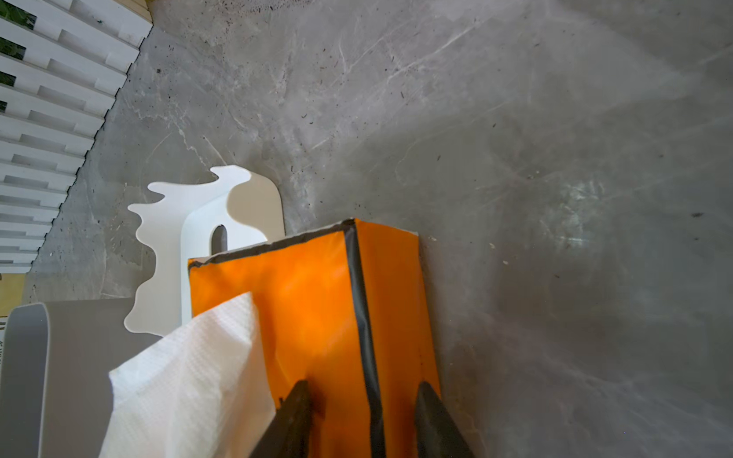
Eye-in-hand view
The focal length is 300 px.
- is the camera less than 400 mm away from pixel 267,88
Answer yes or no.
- Yes
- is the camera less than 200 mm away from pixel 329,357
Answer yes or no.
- Yes
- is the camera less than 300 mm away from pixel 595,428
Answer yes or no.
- Yes
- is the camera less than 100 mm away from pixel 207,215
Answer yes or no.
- No
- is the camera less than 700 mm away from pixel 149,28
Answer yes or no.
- Yes
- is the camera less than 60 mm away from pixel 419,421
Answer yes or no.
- No
